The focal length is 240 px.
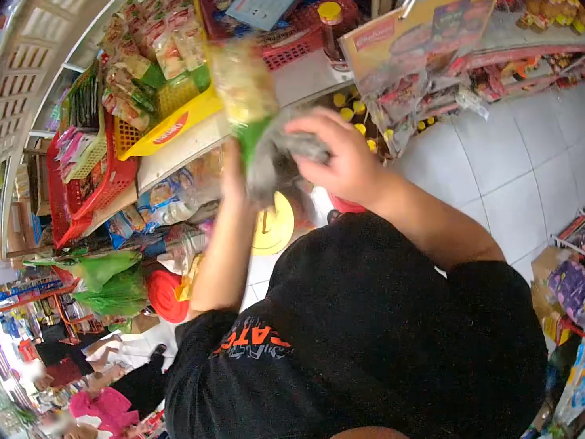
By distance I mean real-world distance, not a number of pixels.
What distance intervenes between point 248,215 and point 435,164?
1281mm

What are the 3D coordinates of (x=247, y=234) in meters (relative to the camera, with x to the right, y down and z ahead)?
(-0.065, 0.022, 0.349)

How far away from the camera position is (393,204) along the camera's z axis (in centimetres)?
25.3

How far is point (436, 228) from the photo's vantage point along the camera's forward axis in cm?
26.0

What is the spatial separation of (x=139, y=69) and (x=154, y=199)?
1.786ft

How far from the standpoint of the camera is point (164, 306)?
126.7 cm

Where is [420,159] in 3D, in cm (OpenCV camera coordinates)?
(74.1, -34.2, 124.2)

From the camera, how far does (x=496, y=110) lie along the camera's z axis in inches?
39.07

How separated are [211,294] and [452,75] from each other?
56.4 centimetres

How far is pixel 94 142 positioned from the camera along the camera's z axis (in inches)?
15.24

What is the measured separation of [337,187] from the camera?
24.3 centimetres

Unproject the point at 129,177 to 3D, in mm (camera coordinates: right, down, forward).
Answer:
(-402, -97, 494)

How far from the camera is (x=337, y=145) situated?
219 millimetres

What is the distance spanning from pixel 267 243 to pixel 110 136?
0.797m

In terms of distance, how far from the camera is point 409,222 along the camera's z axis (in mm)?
260

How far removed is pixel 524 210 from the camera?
112.4cm
